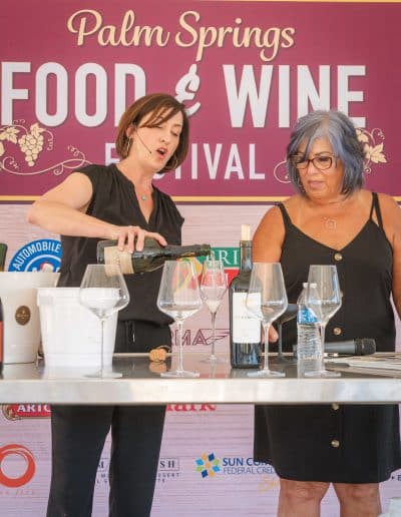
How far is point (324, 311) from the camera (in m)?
3.462
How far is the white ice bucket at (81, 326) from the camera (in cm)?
347.1
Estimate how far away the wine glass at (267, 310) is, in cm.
341.6
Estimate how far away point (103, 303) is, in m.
3.396
